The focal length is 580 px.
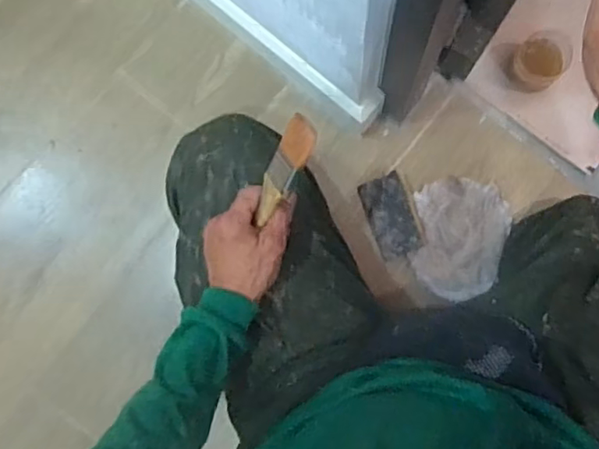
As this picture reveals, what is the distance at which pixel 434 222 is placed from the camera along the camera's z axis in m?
0.856

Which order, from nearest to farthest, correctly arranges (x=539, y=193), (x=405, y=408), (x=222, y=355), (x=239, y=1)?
(x=405, y=408)
(x=222, y=355)
(x=239, y=1)
(x=539, y=193)

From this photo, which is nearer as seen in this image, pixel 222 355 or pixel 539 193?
pixel 222 355

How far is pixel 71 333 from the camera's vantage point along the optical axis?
2.941 feet

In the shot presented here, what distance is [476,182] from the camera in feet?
2.750

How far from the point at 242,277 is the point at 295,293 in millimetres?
74

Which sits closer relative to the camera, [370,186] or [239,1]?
[239,1]

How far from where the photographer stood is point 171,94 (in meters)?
0.917

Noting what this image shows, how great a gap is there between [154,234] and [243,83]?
0.261 meters

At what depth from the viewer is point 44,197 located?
3.057 ft

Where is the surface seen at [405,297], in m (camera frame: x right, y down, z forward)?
(0.161, 0.108, 0.863)

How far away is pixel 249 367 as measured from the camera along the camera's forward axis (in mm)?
600

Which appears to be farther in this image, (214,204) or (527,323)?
(214,204)

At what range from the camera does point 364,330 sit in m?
0.632

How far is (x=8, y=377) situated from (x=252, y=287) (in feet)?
1.618

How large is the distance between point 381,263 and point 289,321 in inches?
11.84

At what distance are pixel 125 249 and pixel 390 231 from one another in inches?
15.05

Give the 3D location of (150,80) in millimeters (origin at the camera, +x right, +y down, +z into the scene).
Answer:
(-214, -218, 925)

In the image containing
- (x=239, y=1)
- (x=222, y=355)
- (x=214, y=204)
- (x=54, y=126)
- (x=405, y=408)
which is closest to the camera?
(x=405, y=408)

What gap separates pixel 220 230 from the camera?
0.575 m

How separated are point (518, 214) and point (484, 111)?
17.3 centimetres

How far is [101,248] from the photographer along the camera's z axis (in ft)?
2.957

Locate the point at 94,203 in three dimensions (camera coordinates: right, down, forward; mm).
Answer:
(-284, -32, 911)
